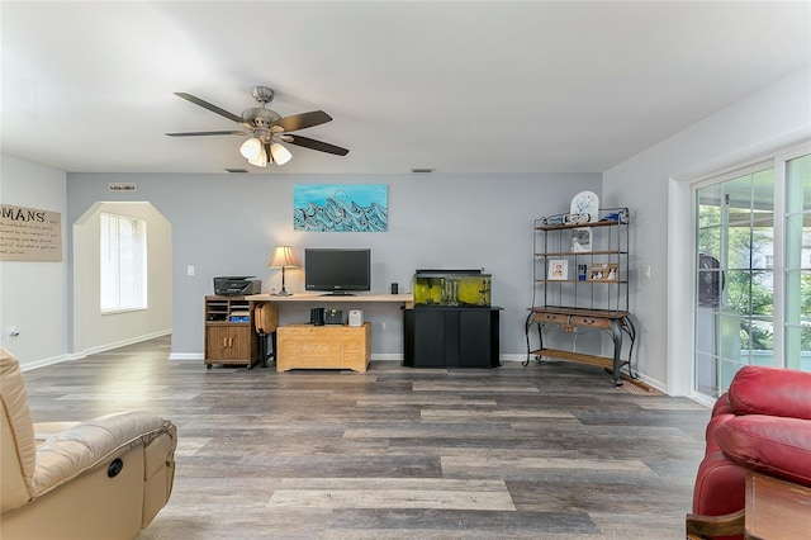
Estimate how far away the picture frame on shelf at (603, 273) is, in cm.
416.8
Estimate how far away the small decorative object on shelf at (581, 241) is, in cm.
445.7
